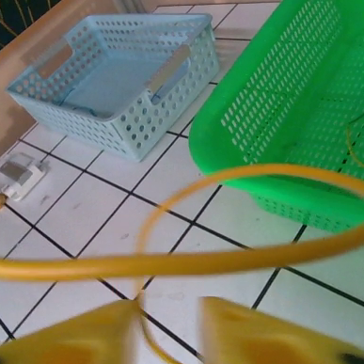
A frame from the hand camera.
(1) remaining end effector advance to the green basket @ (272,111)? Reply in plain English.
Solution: The remaining forward travel before the fingers are even with the green basket @ (272,111) is 30.9 cm.
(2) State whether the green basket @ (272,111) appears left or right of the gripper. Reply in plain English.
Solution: The side of the gripper that the green basket @ (272,111) is on is the right.
